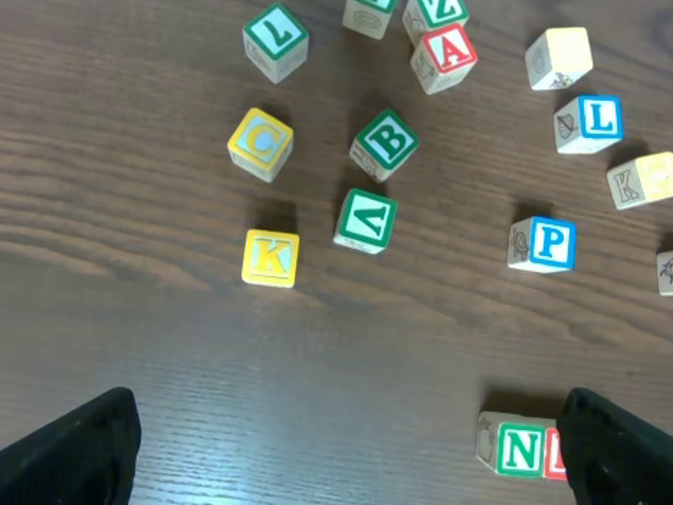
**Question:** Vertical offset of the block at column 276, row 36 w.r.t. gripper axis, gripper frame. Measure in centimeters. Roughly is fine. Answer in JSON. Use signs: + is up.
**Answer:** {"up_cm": 6}

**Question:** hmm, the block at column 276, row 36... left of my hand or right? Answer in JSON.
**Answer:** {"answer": "left"}

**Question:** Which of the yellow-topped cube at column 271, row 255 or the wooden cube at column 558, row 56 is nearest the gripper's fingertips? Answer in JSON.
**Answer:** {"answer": "yellow-topped cube"}

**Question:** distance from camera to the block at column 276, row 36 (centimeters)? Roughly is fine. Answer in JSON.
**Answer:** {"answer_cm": 29}

